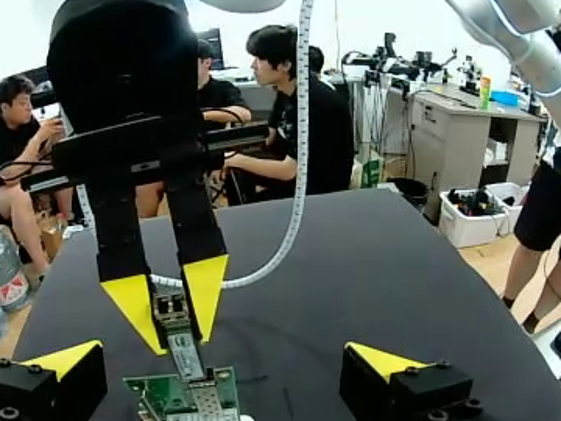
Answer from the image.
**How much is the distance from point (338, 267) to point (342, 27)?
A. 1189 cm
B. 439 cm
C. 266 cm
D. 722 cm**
C

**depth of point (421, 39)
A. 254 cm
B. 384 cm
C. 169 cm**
A

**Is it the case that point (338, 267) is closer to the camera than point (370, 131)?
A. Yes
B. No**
A

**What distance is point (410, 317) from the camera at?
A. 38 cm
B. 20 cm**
A

